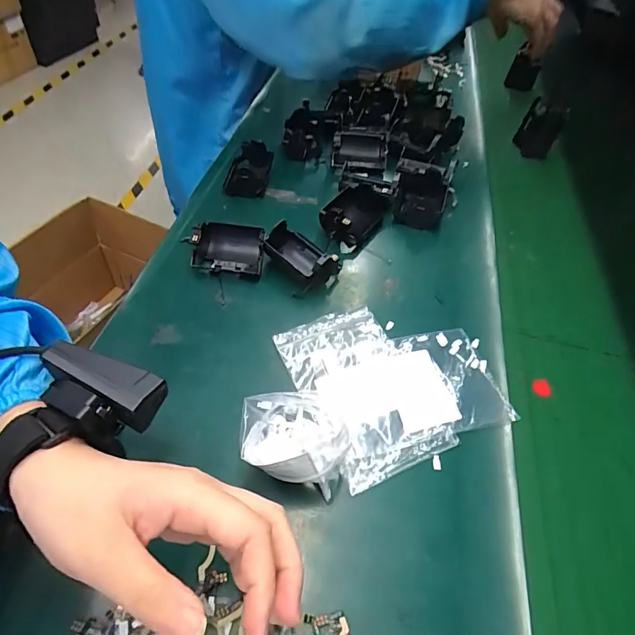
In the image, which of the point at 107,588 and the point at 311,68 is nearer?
the point at 107,588

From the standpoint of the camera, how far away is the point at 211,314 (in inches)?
16.17

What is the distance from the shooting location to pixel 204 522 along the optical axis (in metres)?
0.20

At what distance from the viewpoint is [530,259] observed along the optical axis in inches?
20.63

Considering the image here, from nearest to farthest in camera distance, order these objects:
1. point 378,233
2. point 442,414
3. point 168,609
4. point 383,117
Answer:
point 168,609 → point 442,414 → point 378,233 → point 383,117

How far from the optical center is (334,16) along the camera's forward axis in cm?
46.6

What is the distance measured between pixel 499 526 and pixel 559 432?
11.8cm

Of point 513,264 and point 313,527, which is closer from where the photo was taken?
point 313,527

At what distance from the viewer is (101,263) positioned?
4.319 ft

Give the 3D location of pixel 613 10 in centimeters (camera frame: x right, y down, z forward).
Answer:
(68.0, -70.7, 101.2)

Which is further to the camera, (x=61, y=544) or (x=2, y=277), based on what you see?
(x=2, y=277)

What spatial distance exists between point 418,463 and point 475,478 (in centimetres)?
4.2

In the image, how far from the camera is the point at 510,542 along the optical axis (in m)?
0.30

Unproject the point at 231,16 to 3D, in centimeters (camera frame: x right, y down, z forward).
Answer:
(-12.2, -42.7, 60.5)

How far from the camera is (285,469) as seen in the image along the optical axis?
0.28 metres

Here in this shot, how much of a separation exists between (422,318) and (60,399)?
0.32 metres

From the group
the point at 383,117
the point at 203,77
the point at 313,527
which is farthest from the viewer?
the point at 203,77

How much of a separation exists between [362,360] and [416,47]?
0.38 meters

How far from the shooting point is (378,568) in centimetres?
28.7

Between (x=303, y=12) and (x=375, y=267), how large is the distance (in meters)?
0.29

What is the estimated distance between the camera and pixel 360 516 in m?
0.31

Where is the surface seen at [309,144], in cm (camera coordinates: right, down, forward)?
(-1.1, -23.4, 58.2)

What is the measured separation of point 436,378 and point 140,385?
241mm
